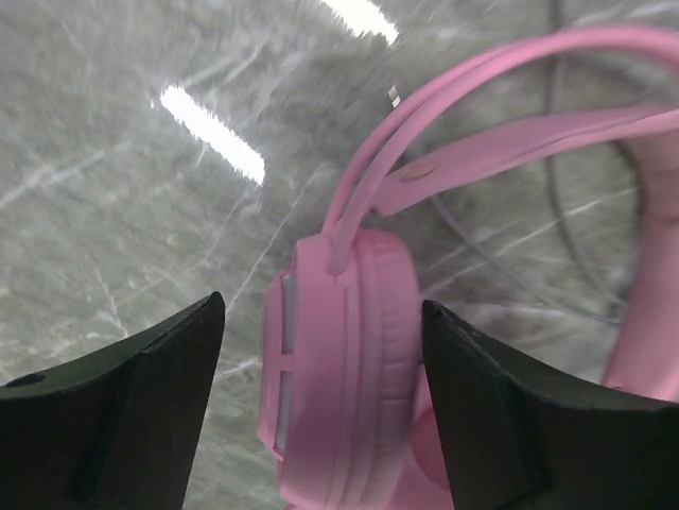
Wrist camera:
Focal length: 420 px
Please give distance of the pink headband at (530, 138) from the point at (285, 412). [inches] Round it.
About 5 in apart.
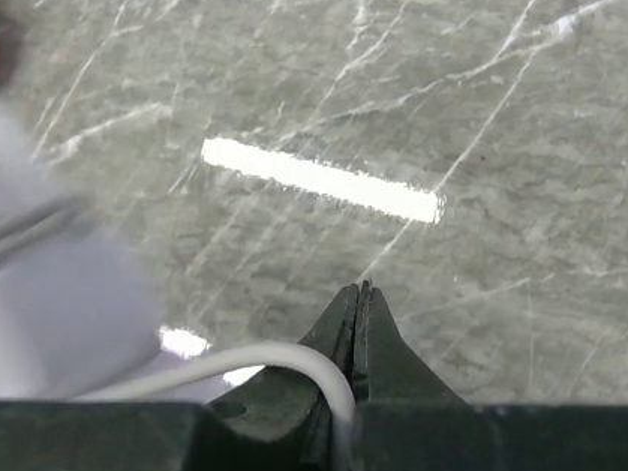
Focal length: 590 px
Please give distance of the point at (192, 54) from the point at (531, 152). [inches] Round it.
About 10 in apart.
